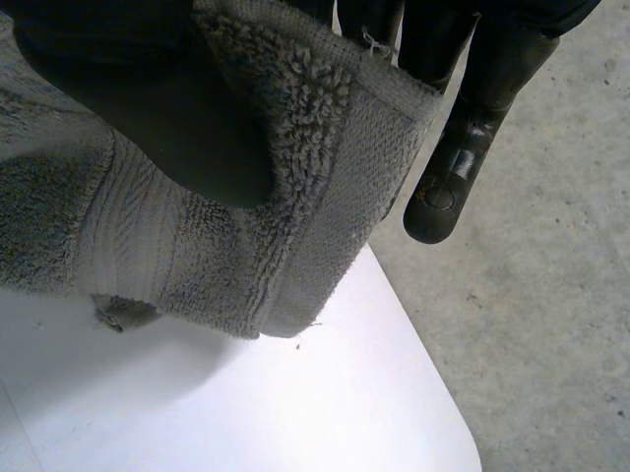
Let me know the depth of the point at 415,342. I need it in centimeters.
61.6
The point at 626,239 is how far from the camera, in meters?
0.513
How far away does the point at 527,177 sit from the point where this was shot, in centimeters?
55.0
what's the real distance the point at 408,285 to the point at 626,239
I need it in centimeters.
30.3
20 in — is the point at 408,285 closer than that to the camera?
Nope.
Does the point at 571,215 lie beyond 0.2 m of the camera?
Yep.
